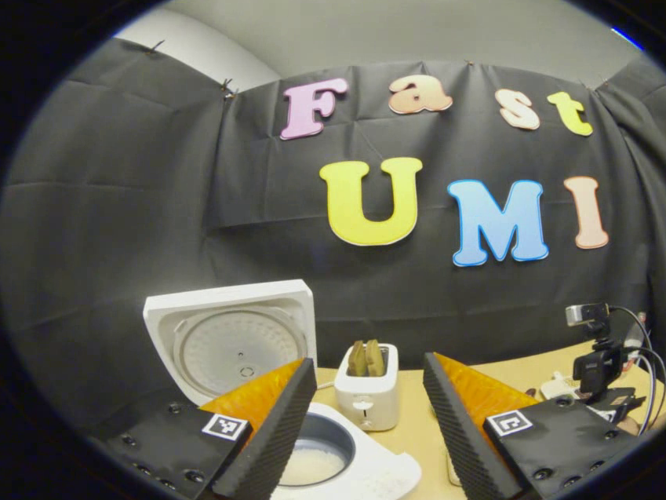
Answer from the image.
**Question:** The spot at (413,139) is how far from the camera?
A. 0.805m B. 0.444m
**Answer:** A

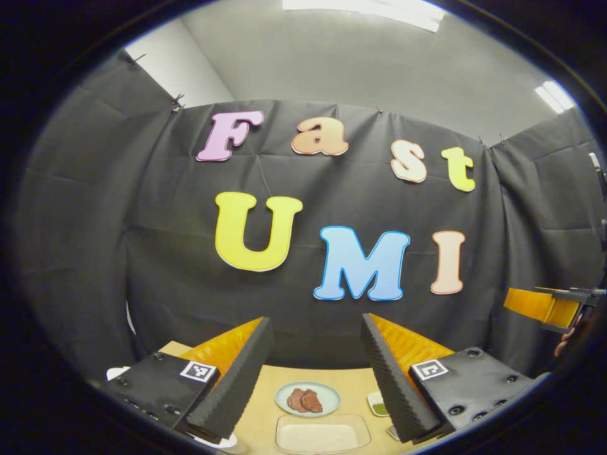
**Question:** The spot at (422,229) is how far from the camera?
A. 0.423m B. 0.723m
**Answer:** B

